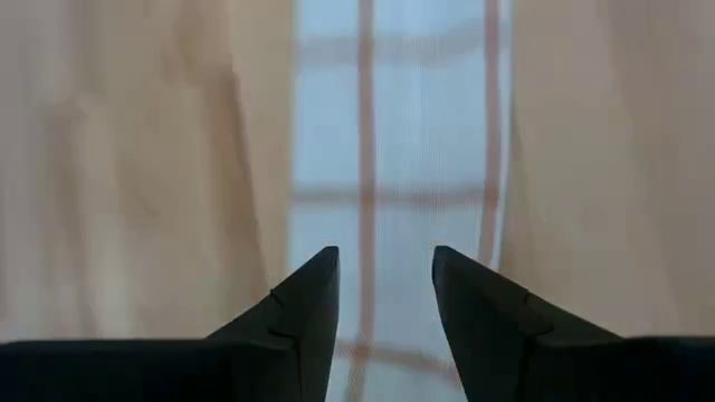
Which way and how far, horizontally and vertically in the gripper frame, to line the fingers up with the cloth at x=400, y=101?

It's 12 mm right and 39 mm up in the gripper's frame.

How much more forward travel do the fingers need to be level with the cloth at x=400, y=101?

94 mm.

